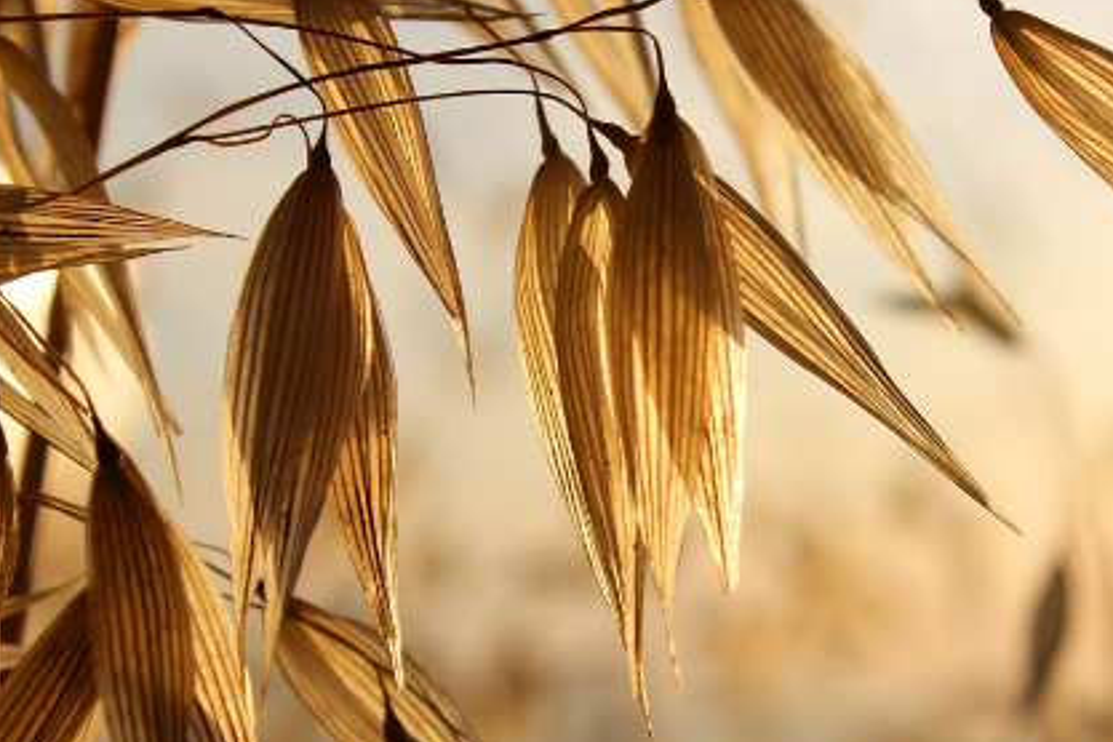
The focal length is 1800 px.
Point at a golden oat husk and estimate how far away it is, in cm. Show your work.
Pixel: (679, 350)
Edges: (663, 89), (668, 617)
Size in the image = √((668 - 663)² + (617 - 89)²) = 528 px
True size ≈ 2.3 cm
Depth = focal length × true size / size in the image = 1800 × 2.3 / 528 = 7.8 cm
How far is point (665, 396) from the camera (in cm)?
7.9
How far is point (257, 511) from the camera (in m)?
0.077
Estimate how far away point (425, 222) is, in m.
0.085
